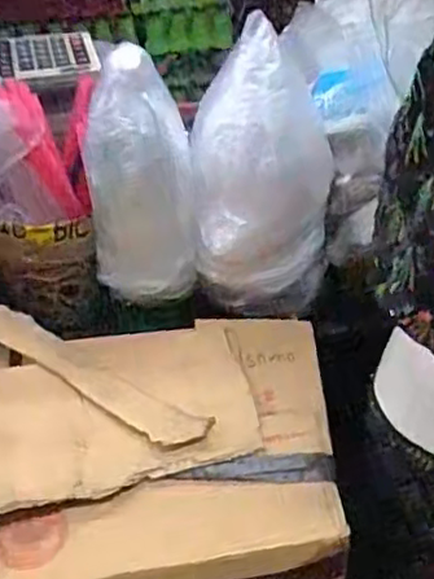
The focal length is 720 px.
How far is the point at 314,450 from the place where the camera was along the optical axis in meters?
0.644

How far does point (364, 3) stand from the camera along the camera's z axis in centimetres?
78.8

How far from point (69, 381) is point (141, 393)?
0.068 m

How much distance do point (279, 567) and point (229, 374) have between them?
184mm

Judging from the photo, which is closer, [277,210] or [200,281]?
[277,210]

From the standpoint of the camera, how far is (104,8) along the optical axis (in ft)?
6.465

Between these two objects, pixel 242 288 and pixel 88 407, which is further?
pixel 242 288

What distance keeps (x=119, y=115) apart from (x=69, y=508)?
0.334 m

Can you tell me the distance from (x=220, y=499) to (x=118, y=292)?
27.7cm

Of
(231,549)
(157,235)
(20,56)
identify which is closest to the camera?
(231,549)

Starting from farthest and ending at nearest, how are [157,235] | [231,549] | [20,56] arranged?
[20,56] > [157,235] > [231,549]

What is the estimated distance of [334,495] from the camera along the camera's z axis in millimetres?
604

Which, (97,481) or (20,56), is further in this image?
(20,56)

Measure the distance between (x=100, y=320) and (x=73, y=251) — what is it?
0.299 feet

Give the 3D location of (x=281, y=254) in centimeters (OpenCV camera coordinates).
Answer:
(6.7, -3.6, 74.3)

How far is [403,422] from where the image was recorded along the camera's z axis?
0.631 m

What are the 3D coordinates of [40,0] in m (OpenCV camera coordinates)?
(-0.476, -0.785, 1.994)

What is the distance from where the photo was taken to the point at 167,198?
27.21 inches

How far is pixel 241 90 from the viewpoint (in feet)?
2.116

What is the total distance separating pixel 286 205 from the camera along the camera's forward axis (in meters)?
0.690

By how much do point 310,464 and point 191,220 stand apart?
25.3cm

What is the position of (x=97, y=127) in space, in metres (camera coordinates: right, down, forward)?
(-0.105, -0.144, 0.652)

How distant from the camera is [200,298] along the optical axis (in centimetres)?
77.9
